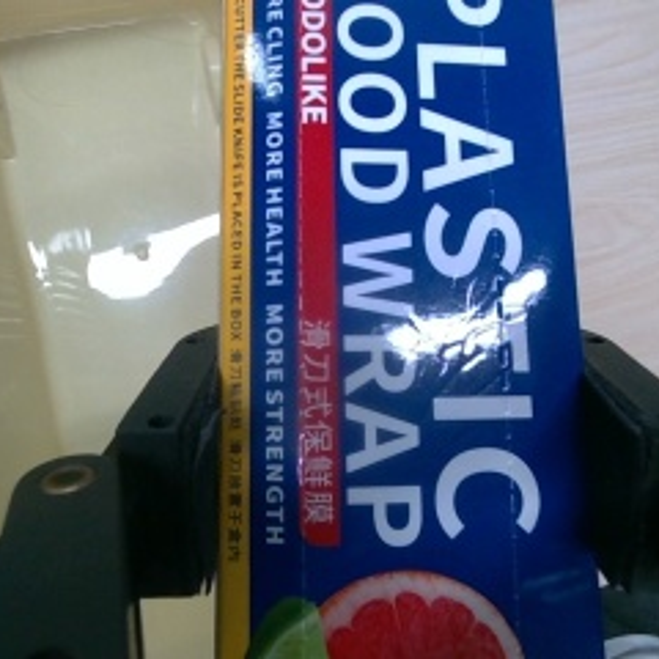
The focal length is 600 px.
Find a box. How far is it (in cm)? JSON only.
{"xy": [402, 553], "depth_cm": 8.0}
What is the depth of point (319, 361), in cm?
8.6
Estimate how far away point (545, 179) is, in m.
0.093
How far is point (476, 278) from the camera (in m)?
0.089
